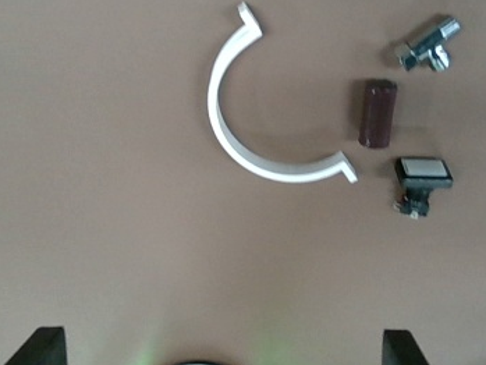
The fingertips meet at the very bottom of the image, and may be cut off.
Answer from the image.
1. The white curved clip at column 286, row 172 — how far ahead of the fingertips along the approach axis?
379 mm
2. Relative to the gripper's current aim, how far over and up or down is the white curved clip at column 286, row 172?
right 38 mm; up 14 mm
